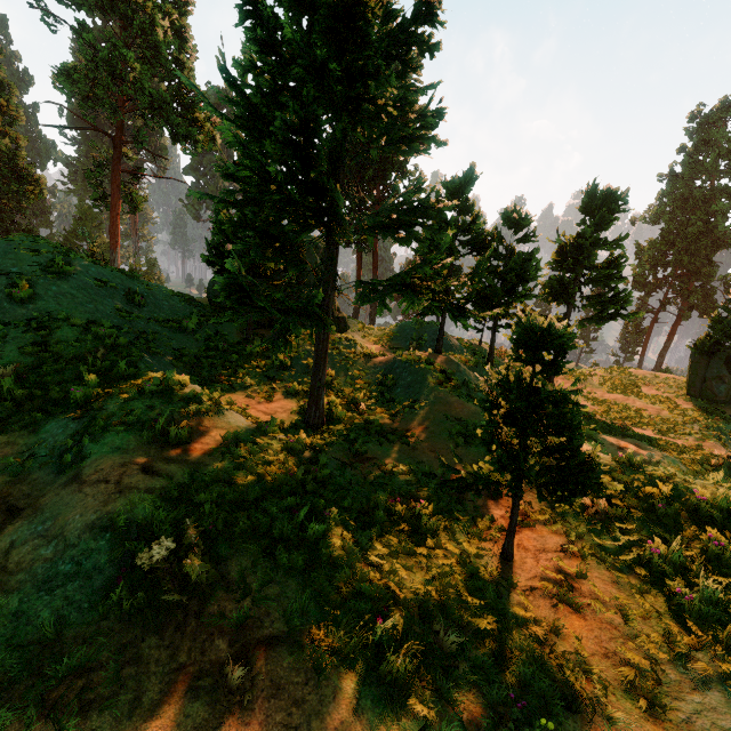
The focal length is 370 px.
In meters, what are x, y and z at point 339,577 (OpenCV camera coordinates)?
(-0.31, 2.57, 4.43)

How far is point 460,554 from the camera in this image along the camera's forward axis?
5.44m

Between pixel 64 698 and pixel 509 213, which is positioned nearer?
pixel 64 698

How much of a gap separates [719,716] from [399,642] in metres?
2.92

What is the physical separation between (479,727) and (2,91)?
5013cm

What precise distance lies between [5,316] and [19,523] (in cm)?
694

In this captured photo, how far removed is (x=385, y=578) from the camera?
4707mm

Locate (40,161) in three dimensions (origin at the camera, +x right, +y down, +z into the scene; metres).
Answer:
(-64.57, -40.51, 72.62)

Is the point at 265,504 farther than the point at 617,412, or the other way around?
the point at 617,412

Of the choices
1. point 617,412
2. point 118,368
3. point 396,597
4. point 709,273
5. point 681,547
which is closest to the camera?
point 396,597

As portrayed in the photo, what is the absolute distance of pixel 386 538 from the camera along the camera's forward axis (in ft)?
18.1

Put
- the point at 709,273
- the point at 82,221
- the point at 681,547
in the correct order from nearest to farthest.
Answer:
the point at 681,547
the point at 709,273
the point at 82,221

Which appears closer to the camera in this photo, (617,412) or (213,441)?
(213,441)

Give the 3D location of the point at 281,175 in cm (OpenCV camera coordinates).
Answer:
(-130, -294, 565)

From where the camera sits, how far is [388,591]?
15.0 ft

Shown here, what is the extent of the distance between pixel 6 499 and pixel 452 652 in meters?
6.22

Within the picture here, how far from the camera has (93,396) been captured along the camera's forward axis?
688 centimetres

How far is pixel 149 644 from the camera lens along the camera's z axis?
3418 mm

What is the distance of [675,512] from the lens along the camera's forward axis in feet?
19.3

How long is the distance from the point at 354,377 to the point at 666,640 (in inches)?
374

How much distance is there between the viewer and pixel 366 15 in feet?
16.5

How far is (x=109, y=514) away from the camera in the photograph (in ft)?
14.4

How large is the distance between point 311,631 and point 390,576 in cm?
134
